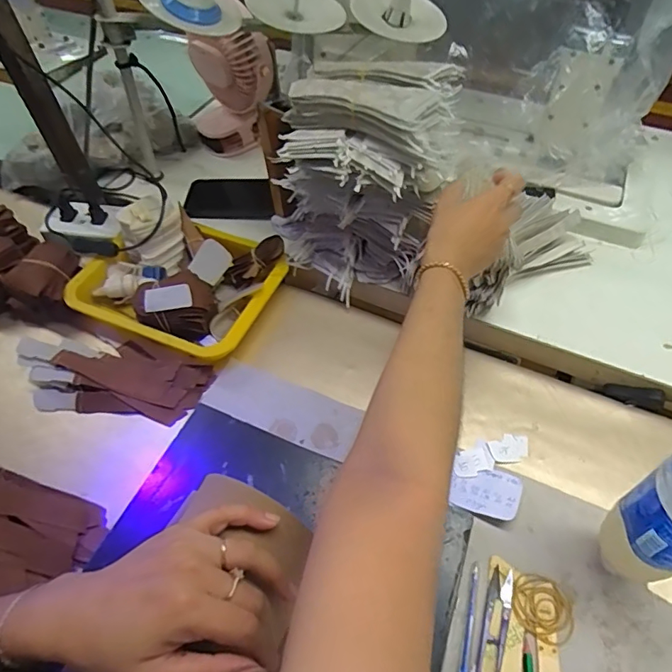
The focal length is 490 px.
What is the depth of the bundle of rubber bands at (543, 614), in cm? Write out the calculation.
Edge pixels: (543, 576), (543, 642)
Actual size across the line of sight ≈ 6.0 cm
Size in the image = 642 − 576 = 66 px
Distance from the camera = focal length × actual size / size in the image = 490 × 6.0 / 66 = 44.5 cm
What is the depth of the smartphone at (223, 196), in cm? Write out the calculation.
Edge pixels: (185, 199), (272, 199)
Actual size across the line of sight ≈ 13.4 cm
Size in the image = 272 − 185 = 87 px
Distance from the camera = focal length × actual size / size in the image = 490 × 13.4 / 87 = 75.5 cm
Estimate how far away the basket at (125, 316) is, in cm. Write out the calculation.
Edge pixels: (89, 259), (255, 323)
Actual size across the line of sight ≈ 23.6 cm
Size in the image = √((255 − 89)² + (323 − 259)²) = 178 px
Distance from the camera = focal length × actual size / size in the image = 490 × 23.6 / 178 = 65.0 cm
